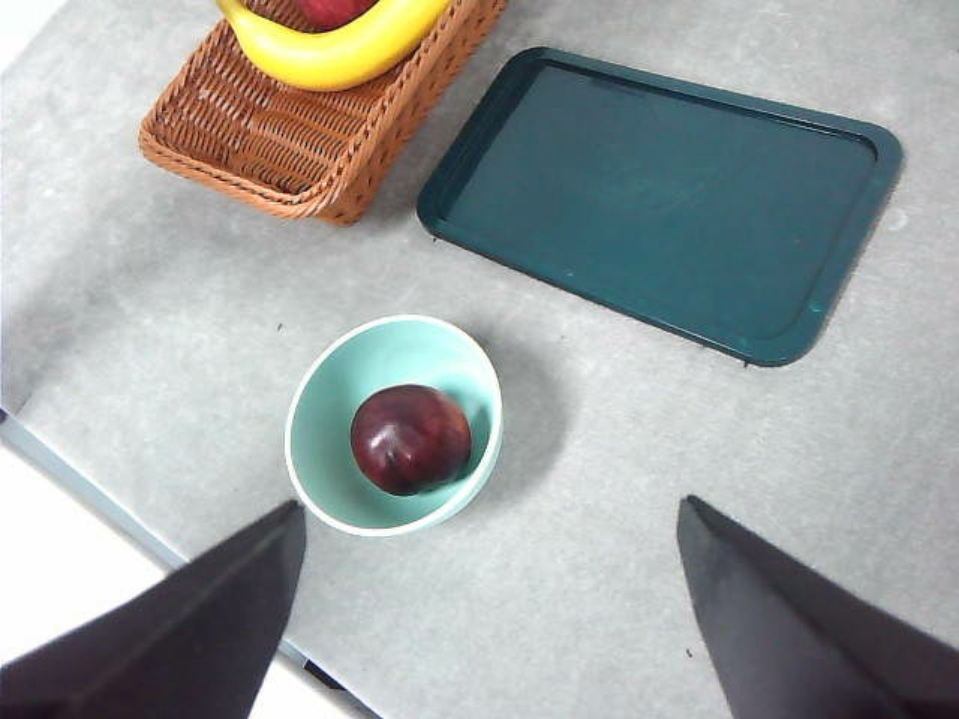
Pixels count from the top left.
- Would you agree or disagree that, from the camera's view, the plum is not on the gripper's right?
= agree
- Looking at this photo's reflection in a mirror, which side of the picture is the bowl @ x=322, y=397 on, right or left?
= right
- Which side of the plum is its near side to the gripper, left or right, as the camera sees it?
= right
